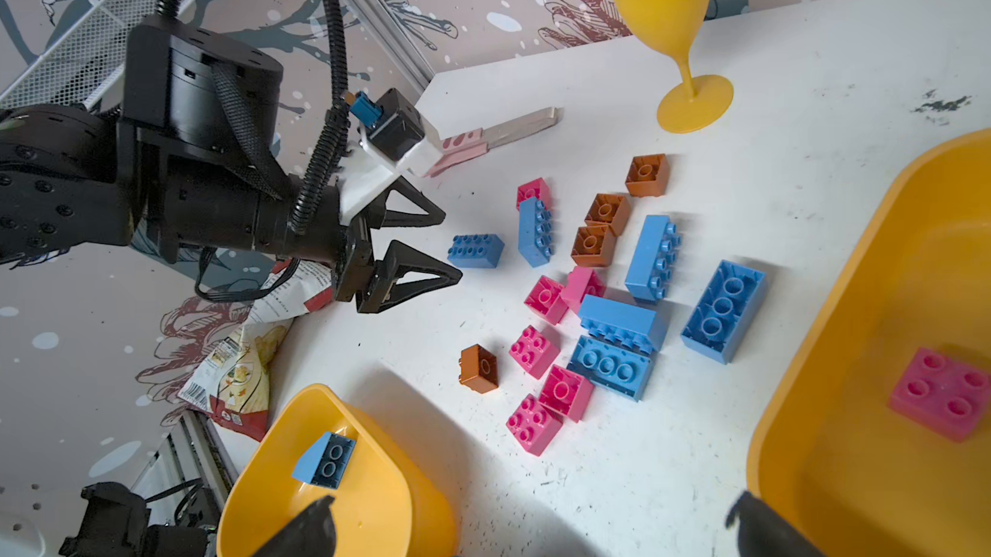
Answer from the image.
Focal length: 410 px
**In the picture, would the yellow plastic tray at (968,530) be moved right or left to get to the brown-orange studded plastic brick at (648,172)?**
left

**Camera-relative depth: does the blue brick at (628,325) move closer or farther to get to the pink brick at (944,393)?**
closer

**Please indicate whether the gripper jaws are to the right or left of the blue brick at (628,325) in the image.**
left

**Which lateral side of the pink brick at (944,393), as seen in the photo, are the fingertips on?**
left

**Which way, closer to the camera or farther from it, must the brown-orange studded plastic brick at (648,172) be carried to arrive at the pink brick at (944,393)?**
closer

